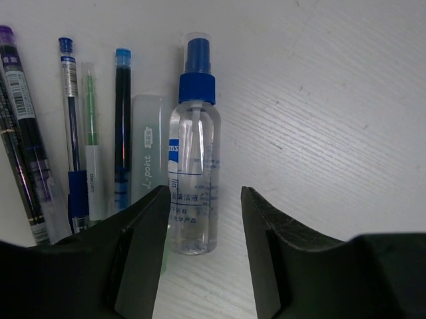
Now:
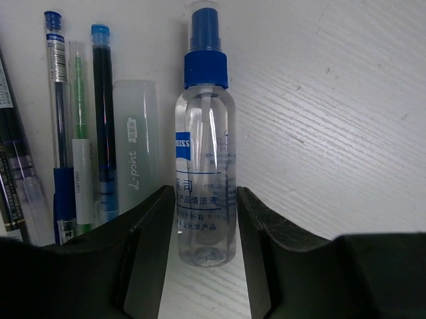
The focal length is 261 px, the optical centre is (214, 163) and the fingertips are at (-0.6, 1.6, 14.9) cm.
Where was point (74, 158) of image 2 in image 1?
[87, 162]
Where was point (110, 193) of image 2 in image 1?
[123, 192]
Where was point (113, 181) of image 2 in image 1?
[127, 182]
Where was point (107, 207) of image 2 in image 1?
[120, 205]
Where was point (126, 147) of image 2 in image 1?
[141, 152]
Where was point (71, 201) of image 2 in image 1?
[84, 200]
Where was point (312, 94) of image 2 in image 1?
[288, 107]
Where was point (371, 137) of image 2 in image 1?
[339, 144]
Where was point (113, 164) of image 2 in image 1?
[128, 167]
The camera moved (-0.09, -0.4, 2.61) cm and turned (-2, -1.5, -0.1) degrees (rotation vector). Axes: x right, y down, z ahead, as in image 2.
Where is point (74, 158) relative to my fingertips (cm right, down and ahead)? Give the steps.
Same point in image 1: (87, 162)
Lens distortion: small
Corrected for the turn = (87, 162) rotated by (2, 1.5, 0.1) degrees = (95, 153)
Parallax in x = 95 - 74 = 21 px
Pixels from centre = 95 - 214 = -119 px
Depth = (focal length · move right - pixels from centre · move ahead) / parallax = (261 · (-0.09) - (-119) · 2.61) / 21 = (-23.49 - (-310.59)) / 21 = 287.1 / 21 = 13.7 cm
Right of the camera = (x - centre x) · depth / focal length = (74 - 214) · 13.7 / 261 = -7.3 cm
Down from the camera = (y - centre y) · depth / focal length = (158 - 163) · 13.7 / 261 = -0.3 cm
Offset = (right, down, depth) - fingertips = (-7.3, -0.3, 13.7) - (-0.6, 1.6, 14.9) = (-6.7, -1.9, -1.2) cm
Between the fingers? no
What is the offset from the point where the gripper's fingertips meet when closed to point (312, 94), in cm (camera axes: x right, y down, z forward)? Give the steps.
Same point in image 1: (288, 107)
Lens distortion: small
Corrected for the turn = (288, 107) rotated by (2, 1.5, 0.1) degrees = (296, 97)
Parallax in x = 296 - 312 = -16 px
Pixels from centre = 296 - 214 = 82 px
Depth = (focal length · move right - pixels from centre · move ahead) / parallax = (261 · (-0.09) - 82 · 2.61) / (-16) = (-23.49 - 214.02) / (-16) = -237.51 / (-16) = 14.8 cm
Right of the camera = (x - centre x) · depth / focal length = (312 - 214) · 14.8 / 261 = 5.6 cm
Down from the camera = (y - centre y) · depth / focal length = (94 - 163) · 14.8 / 261 = -3.9 cm
Offset = (right, down, depth) - fingertips = (5.6, -3.9, 14.8) - (-0.6, 1.6, 14.9) = (6.2, -5.5, -0.1) cm
Between the fingers? no
